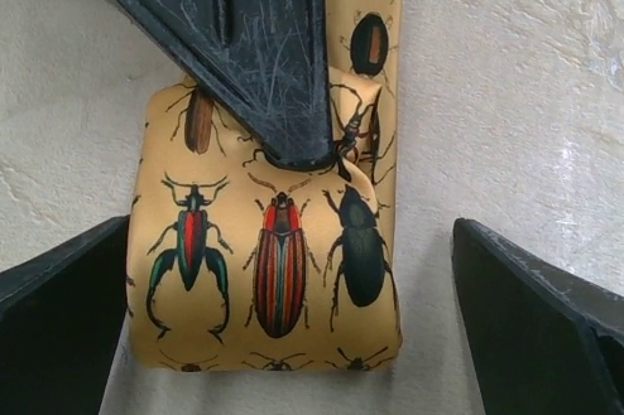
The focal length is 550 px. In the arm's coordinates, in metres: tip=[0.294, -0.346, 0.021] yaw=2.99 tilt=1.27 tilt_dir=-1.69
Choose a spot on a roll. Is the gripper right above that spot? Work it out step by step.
Roll: at (264, 266)
Going straight down, the gripper lands at: (293, 231)
Error right in the image ≈ -0.002 m
Error up in the image ≈ -0.016 m
Image right, in the arm's axes = (cos(yaw), sin(yaw)) = (cos(2.99), sin(2.99)) = (-0.989, 0.151)
Image up, in the arm's axes = (-sin(yaw), cos(yaw)) = (-0.151, -0.989)
Move = error right * image right + error up * image up = -0.002 * (-0.989, 0.151) + (-0.016) * (-0.151, -0.989) = (0.004, 0.016) m
New position = tip + move = (0.294, -0.346) + (0.004, 0.016) = (0.298, -0.330) m
Distance to move = sqrt(0.004^2 + 0.016^2) = 0.016 m
Lined up (within 0.02 m)? 0.016 < 0.02, so yes
